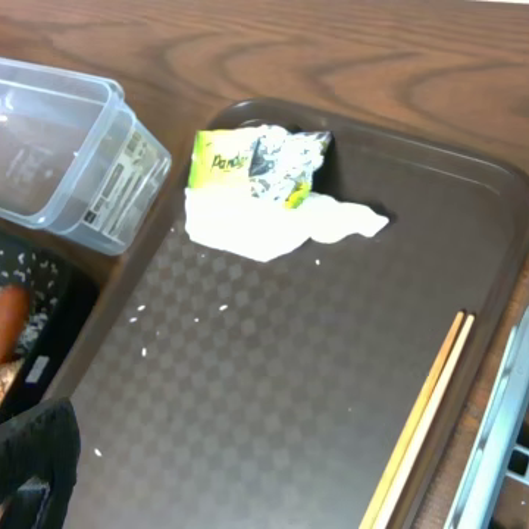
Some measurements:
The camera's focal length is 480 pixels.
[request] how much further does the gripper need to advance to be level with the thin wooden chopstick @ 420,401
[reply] 179 millimeters
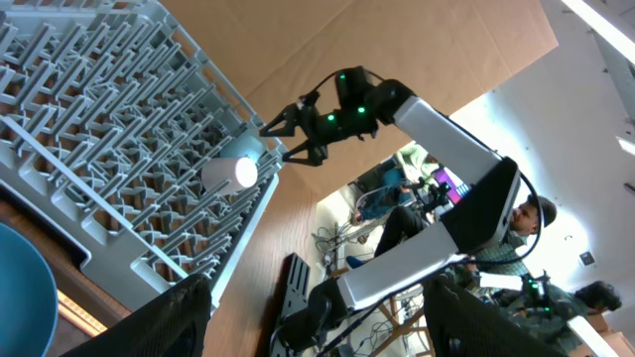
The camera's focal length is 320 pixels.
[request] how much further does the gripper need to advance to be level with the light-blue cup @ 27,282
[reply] 164 millimeters
